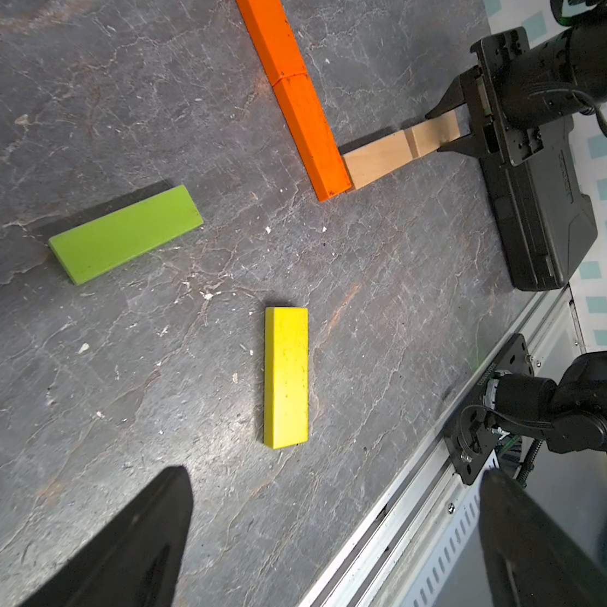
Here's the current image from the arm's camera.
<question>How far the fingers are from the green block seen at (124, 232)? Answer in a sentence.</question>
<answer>The fingertips are 170 millimetres from the green block seen at (124, 232).</answer>
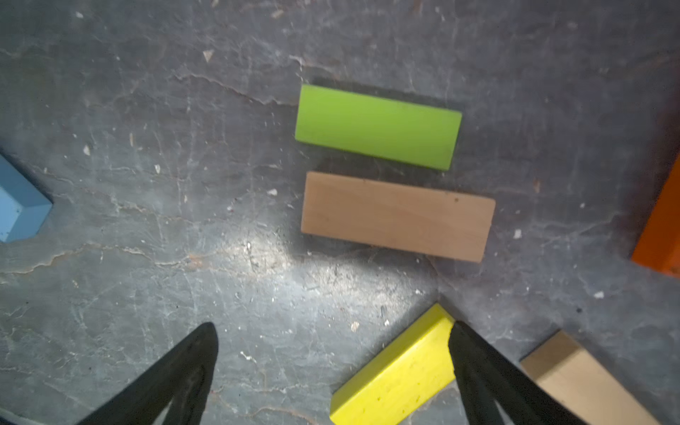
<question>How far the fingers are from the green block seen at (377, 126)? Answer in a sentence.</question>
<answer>The fingertips are 91 millimetres from the green block seen at (377, 126).</answer>
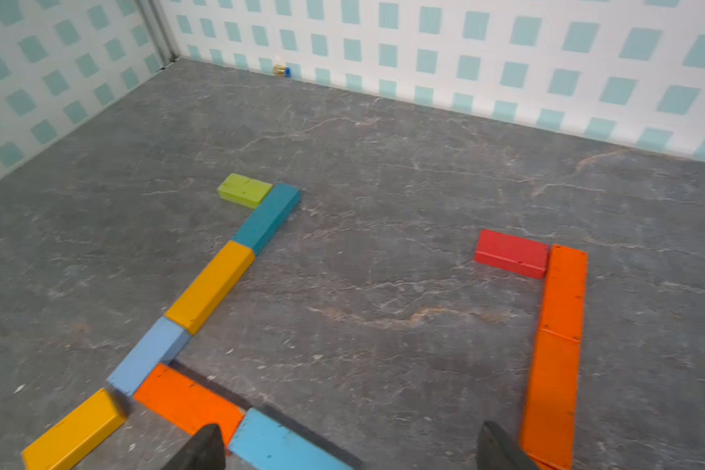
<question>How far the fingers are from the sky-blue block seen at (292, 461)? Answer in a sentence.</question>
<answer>The fingertips are 172 millimetres from the sky-blue block seen at (292, 461).</answer>
